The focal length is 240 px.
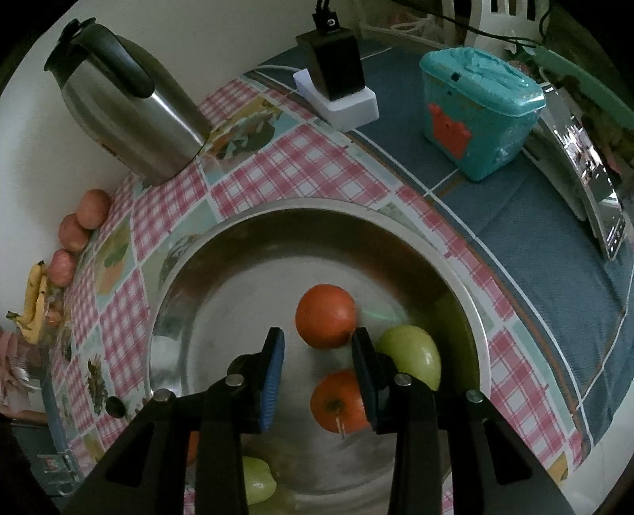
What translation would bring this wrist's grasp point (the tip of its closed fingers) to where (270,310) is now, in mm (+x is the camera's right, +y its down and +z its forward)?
(-33, -10, 39)

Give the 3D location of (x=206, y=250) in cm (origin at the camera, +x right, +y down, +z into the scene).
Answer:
(-7.9, -1.6, 16.3)

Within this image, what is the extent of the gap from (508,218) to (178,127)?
0.347m

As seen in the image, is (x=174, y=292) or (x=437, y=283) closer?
(x=437, y=283)

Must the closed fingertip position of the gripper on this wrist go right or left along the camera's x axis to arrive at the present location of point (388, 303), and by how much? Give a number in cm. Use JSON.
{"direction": "right", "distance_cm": 4.3}

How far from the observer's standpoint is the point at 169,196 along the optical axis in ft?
0.803

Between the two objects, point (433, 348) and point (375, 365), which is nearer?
point (375, 365)

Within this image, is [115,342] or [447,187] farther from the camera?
[115,342]

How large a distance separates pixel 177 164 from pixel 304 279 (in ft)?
0.764

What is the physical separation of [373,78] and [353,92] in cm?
9.2

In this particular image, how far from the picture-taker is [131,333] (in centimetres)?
20.6

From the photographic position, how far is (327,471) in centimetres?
12.3

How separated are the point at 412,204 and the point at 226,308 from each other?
15.9 centimetres

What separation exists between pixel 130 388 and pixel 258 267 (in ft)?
0.689

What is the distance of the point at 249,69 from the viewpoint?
1.005 ft

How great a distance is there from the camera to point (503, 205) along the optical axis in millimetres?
142

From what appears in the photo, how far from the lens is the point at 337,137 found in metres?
0.198

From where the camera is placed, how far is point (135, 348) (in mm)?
199

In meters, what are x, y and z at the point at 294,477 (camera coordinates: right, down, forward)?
(-0.015, 0.145, 0.126)

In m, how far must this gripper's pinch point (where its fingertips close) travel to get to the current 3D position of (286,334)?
0.038

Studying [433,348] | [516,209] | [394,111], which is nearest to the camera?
[433,348]

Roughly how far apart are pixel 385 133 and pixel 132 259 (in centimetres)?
31.3

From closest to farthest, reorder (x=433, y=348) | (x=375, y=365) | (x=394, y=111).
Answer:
(x=375, y=365)
(x=433, y=348)
(x=394, y=111)

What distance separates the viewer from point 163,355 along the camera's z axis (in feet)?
0.525

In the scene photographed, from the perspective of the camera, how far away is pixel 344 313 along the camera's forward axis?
0.406ft

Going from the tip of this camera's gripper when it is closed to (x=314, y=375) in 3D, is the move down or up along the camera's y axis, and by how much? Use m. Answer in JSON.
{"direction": "down", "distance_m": 0.030}

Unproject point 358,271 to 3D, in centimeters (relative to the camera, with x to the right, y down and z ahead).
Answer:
(2.7, -0.1, 15.3)
